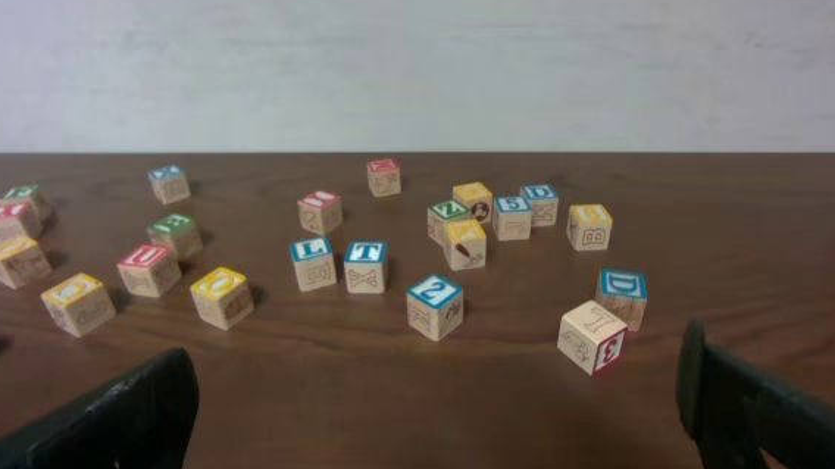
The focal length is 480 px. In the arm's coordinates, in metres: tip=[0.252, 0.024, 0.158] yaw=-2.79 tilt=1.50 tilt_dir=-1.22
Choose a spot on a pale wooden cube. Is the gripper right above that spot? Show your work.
Pale wooden cube: pixel (77, 300)
Going straight down, the gripper lands: below the picture
Error right in the picture ~ -0.263 m
Error up in the picture ~ 0.200 m
Picture right, in the arm's axes = (cos(yaw), sin(yaw)) = (cos(-2.79), sin(-2.79)) = (-0.939, -0.344)
Picture up, in the arm's axes = (-sin(yaw), cos(yaw)) = (0.344, -0.939)
Move = error right * picture right + error up * picture up = -0.263 * (-0.939, -0.344) + 0.200 * (0.344, -0.939) = (0.316, -0.097) m
Target = tip + move = (0.252, 0.024) + (0.316, -0.097) = (0.568, -0.073) m
Length of the move = sqrt(0.316**2 + (-0.097)**2) = 0.331 m
Lined up (within 0.02 m)? 0.331 >= 0.02, so no
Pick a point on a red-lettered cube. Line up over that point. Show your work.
Red-lettered cube: pixel (149, 266)
Going straight down, the gripper lands: below the picture
Error right in the picture ~ -0.230 m
Error up in the picture ~ 0.238 m
Picture right, in the arm's axes = (cos(yaw), sin(yaw)) = (cos(-2.79), sin(-2.79)) = (-0.939, -0.344)
Picture up, in the arm's axes = (-sin(yaw), cos(yaw)) = (0.344, -0.939)
Move = error right * picture right + error up * picture up = -0.230 * (-0.939, -0.344) + 0.238 * (0.344, -0.939) = (0.298, -0.144) m
Target = tip + move = (0.252, 0.024) + (0.298, -0.144) = (0.550, -0.120) m
Length of the move = sqrt(0.298**2 + (-0.144)**2) = 0.331 m
Lined up already (within 0.02 m)? 0.331 >= 0.02, so no
